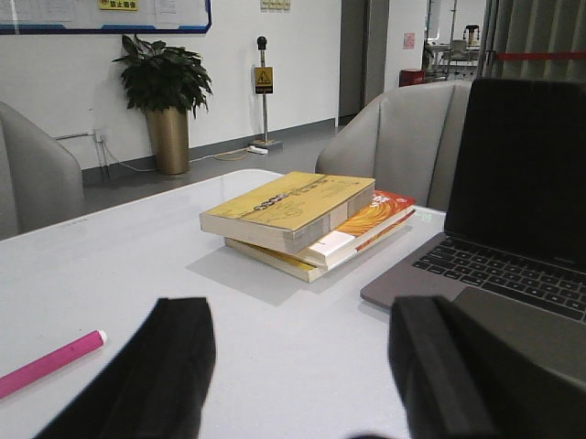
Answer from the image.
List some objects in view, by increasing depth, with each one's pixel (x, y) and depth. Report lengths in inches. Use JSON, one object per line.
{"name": "pink marker", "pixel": [39, 368], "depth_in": 14.6}
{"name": "yellow book", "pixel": [307, 272], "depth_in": 20.0}
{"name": "yellow book", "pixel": [287, 214], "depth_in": 20.8}
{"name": "laptop", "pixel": [510, 252], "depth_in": 22.1}
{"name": "orange book", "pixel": [385, 210], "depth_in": 24.5}
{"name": "gray chair", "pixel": [406, 139], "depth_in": 40.4}
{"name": "gray chair", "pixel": [41, 184], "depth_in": 40.7}

